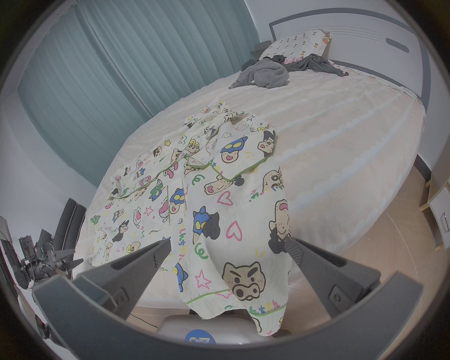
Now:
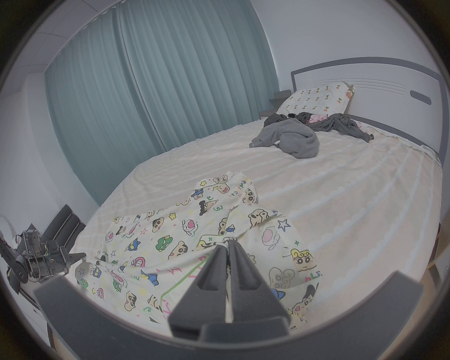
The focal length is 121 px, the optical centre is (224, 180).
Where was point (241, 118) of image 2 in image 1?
[223, 73]
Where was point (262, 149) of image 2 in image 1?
[240, 88]
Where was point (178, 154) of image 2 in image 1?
[165, 113]
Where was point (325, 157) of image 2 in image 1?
[294, 85]
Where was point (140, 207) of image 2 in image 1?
[140, 155]
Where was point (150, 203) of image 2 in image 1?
[147, 149]
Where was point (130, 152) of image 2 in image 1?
[118, 127]
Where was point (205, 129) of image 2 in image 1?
[188, 88]
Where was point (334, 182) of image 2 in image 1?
[298, 97]
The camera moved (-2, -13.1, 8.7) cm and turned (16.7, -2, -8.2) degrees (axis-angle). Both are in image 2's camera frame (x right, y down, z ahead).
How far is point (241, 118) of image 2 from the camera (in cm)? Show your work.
Match in image 1: (223, 73)
Lens distortion: too large to triangulate
Depth ≈ 144.7 cm
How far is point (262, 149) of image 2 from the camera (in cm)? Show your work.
Match in image 1: (240, 88)
Lens distortion: too large to triangulate
Depth ≈ 50.6 cm
